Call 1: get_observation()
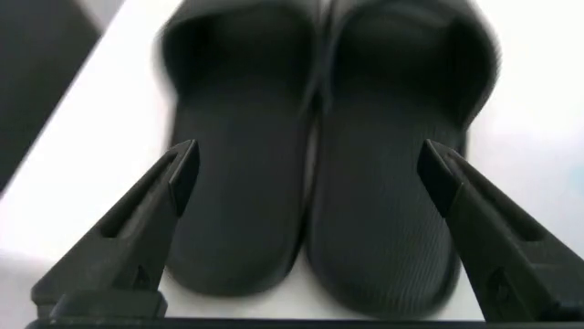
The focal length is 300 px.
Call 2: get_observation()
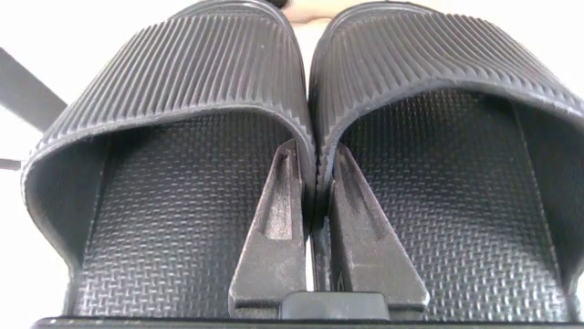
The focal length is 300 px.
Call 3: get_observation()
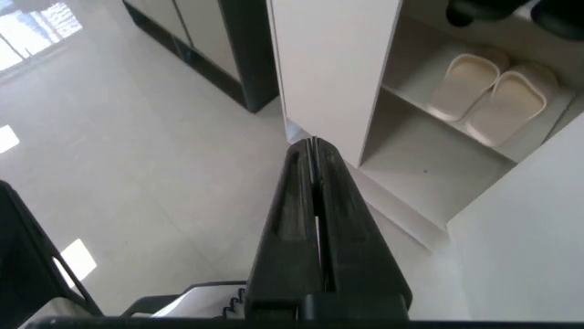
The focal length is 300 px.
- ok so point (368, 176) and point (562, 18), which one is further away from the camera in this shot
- Point (368, 176)
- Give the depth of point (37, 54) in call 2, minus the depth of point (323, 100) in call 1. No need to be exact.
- 201 millimeters
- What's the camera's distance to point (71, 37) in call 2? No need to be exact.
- Approx. 407 millimeters
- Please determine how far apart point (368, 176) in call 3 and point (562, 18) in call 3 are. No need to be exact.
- Approx. 585 millimeters
